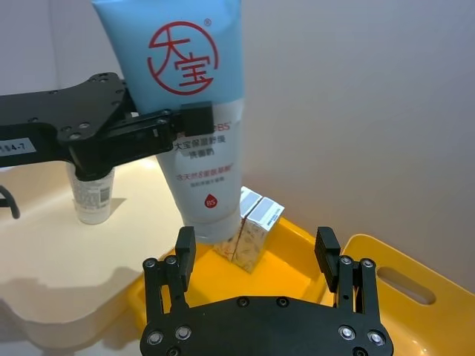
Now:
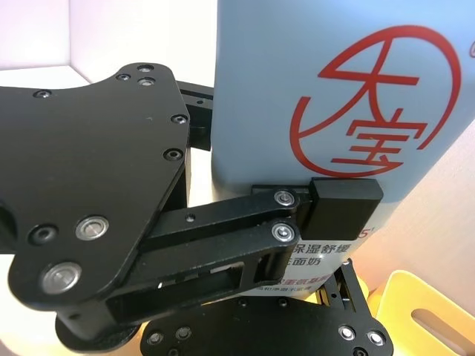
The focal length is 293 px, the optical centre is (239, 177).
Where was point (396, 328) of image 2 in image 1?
hidden
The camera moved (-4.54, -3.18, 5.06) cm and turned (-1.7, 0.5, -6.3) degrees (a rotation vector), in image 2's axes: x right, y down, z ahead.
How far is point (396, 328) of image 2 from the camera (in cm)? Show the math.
Match in image 1: hidden, so can't triangulate
Estimated depth ≈ 39.6 cm
